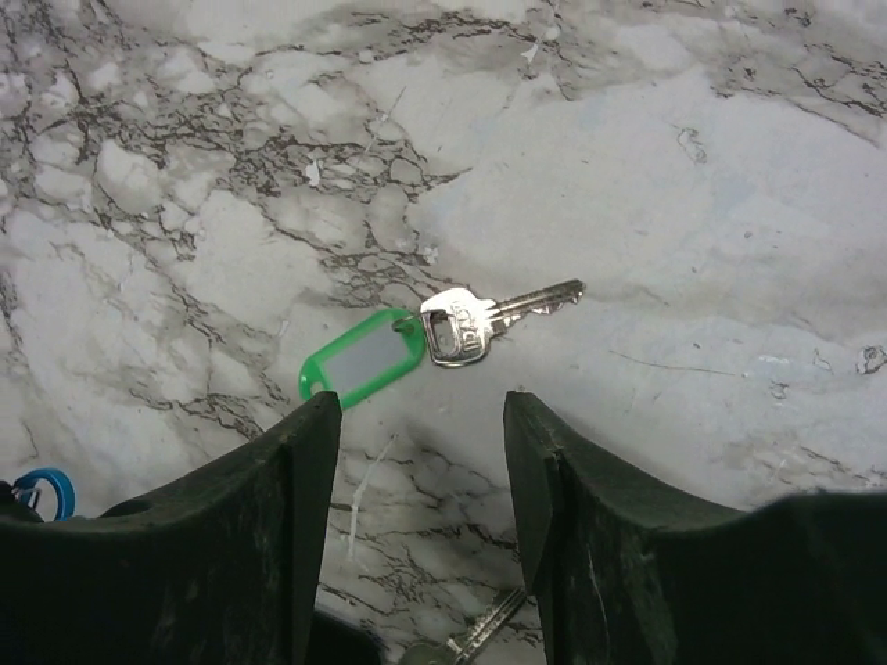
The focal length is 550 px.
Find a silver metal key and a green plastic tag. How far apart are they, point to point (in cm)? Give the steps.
Silver metal key: pixel (476, 319), depth ≈ 17.7 cm
Green plastic tag: pixel (370, 356), depth ≈ 18.2 cm
Difference across the image ≈ 3.7 cm
Depth difference = 18.2 - 17.7 = 0.5 cm
Straight-line distance = √(difference across the image² + depth difference²) = √(3.7² + 0.5²) = 3.7 cm
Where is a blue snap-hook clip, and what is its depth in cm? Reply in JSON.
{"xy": [25, 485], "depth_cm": 18.2}
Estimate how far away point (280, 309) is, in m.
0.20
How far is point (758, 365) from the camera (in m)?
0.15
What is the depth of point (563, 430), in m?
0.11
